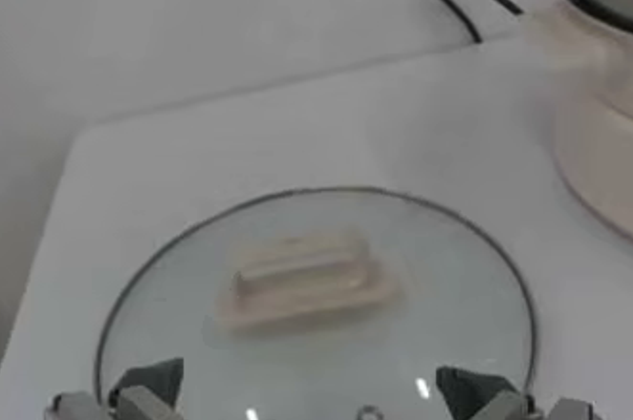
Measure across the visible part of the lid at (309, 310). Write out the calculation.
Real span ≈ 28.3 cm
Edge pixels: (113, 310), (530, 310)
Apparent span = 530 - 113 = 417 px
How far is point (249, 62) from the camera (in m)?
0.68
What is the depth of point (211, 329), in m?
0.42
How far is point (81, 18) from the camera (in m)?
0.63
